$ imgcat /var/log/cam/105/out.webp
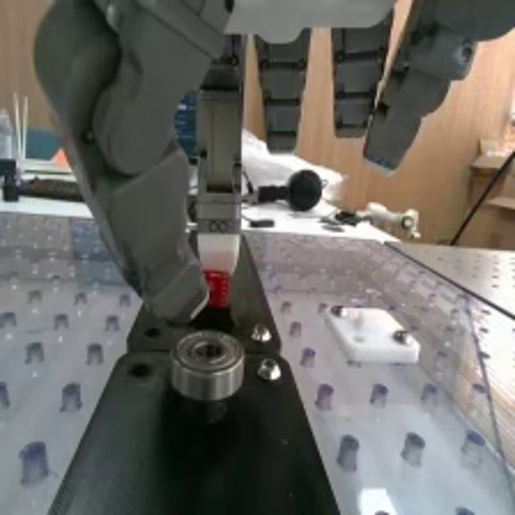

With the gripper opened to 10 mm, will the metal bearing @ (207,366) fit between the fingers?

No.

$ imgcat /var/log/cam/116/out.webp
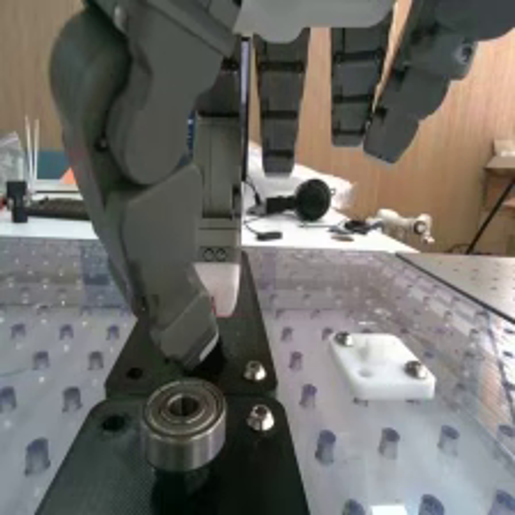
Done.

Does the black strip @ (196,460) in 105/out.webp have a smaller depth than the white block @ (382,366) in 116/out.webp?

Yes.

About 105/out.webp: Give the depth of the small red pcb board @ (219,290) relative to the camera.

~152 mm.

